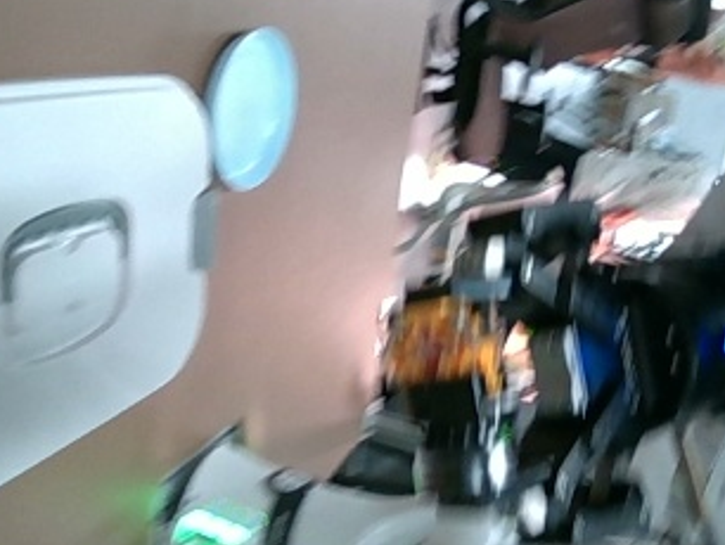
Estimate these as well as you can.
**Between point <351, 342> and point <411, 510>, what's closest to the camera? Tell me briefly.**
Comparing how far point <351, 342> and point <411, 510> are from the camera, the nearer is point <411, 510>.

**Between point <356, 145> and point <238, 328>, what's closest to the camera? Tell me briefly.**
Comparing how far point <356, 145> and point <238, 328> are from the camera, the nearer is point <238, 328>.

**Between point <290, 107> and point <114, 404>, what's closest to the camera? Tell me briefly.**
Comparing how far point <290, 107> and point <114, 404> are from the camera, the nearer is point <114, 404>.

